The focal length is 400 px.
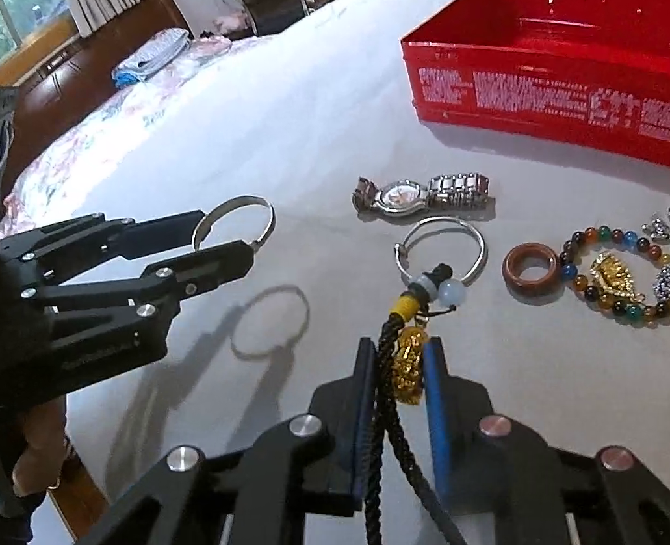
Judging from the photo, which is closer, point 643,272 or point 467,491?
point 467,491

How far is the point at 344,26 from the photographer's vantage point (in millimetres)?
530

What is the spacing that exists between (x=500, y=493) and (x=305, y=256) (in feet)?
0.639

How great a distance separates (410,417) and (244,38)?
2802 mm

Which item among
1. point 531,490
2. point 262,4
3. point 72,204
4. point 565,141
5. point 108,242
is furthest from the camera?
point 262,4

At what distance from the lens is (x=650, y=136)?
184mm

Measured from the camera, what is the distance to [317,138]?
329mm

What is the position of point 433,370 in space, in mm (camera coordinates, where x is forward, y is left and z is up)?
(103, -26, -27)

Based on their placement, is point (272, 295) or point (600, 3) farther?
point (600, 3)

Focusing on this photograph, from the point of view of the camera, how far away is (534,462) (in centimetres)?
6.4

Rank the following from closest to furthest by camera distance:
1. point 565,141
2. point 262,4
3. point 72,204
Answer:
point 565,141 < point 72,204 < point 262,4

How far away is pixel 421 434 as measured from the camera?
0.163 metres

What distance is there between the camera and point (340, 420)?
0.286 ft

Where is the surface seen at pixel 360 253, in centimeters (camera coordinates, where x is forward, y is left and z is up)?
(23.0, -1.5, 1.1)

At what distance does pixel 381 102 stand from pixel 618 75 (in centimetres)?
21.0

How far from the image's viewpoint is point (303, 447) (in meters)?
0.076

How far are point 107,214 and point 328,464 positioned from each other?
423mm

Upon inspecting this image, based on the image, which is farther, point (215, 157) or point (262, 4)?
point (262, 4)

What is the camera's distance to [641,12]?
255mm

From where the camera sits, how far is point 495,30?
35.5 centimetres

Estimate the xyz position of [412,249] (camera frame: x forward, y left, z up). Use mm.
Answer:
(220, -43, 13)

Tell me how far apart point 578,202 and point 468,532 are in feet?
0.607

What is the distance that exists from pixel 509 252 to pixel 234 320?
0.520 feet
